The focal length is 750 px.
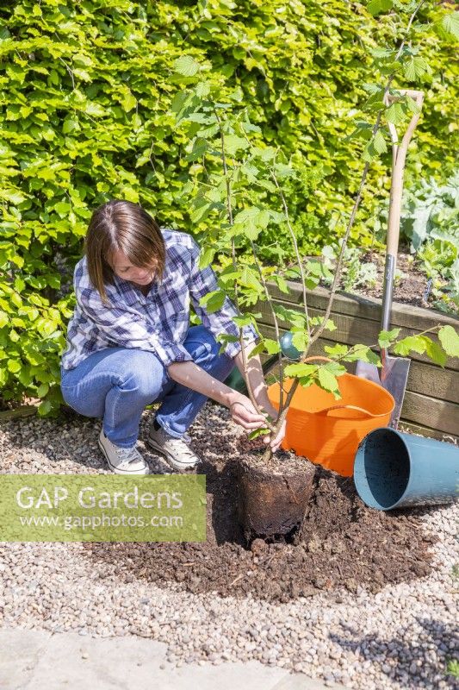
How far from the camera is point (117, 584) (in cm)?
249

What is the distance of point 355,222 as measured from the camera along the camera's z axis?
4.36m

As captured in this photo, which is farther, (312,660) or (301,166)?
(301,166)

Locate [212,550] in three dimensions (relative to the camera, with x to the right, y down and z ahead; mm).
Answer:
(-60, 720, 2621)

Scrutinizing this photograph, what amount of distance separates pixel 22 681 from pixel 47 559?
0.64 meters

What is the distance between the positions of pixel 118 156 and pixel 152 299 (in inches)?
31.3

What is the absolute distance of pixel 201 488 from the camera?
2.99 metres

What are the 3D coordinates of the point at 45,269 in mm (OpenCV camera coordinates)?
(-842, -344, 3416)

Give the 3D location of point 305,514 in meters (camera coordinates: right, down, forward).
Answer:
(0.28, 0.61, 2.71)

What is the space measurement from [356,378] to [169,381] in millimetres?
819

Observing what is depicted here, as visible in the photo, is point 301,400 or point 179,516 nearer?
point 179,516

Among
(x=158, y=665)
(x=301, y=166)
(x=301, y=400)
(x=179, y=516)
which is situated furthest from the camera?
(x=301, y=166)

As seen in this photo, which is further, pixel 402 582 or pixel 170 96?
pixel 170 96

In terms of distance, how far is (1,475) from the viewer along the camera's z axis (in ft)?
10.2

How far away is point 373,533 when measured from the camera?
2646 millimetres

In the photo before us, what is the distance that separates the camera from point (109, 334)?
297cm

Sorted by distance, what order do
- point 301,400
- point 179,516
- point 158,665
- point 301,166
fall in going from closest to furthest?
point 158,665 < point 179,516 < point 301,400 < point 301,166

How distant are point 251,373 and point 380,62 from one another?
1207mm

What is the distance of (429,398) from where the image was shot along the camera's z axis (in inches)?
133

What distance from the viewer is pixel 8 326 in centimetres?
323

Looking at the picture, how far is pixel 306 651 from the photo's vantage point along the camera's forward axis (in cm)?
213

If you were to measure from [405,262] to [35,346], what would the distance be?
210 centimetres

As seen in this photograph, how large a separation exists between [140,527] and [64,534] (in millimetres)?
287
